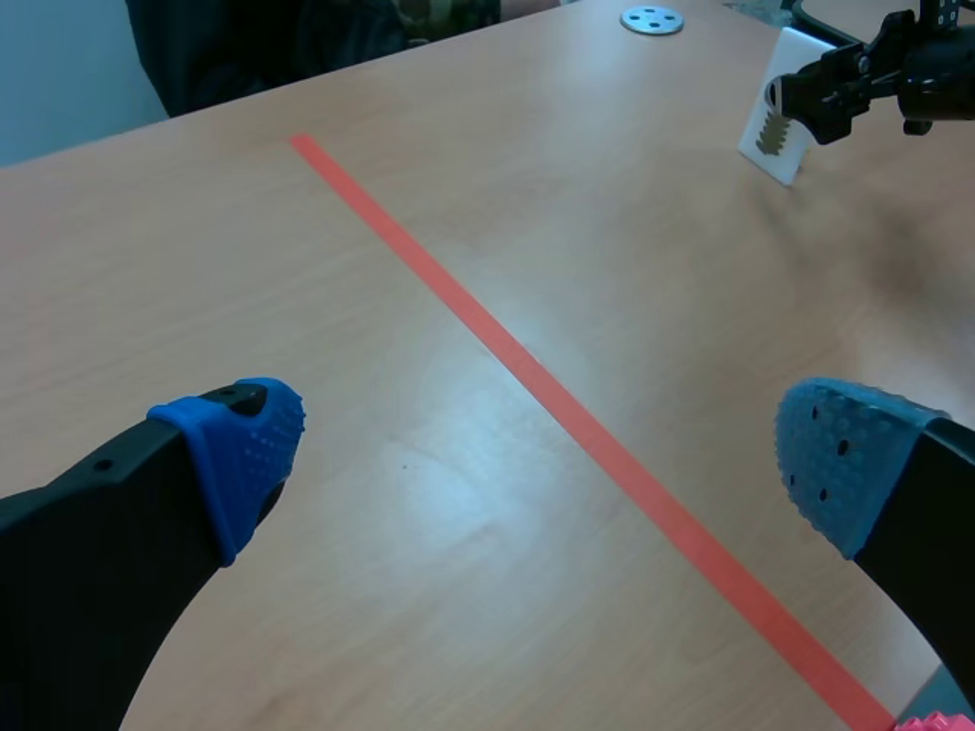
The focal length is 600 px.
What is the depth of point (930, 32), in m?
0.379
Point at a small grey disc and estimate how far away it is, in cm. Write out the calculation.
Position in the image: (668, 23)
Endpoints: (622, 20), (683, 20)
Span in the image = 683 - 622 = 61 px
Actual span ≈ 7.2 cm
Depth = focal length · actual span / span in the image = 600 · 7.2 / 61 = 70.8 cm
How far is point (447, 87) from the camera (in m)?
0.584
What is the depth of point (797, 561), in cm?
30.6
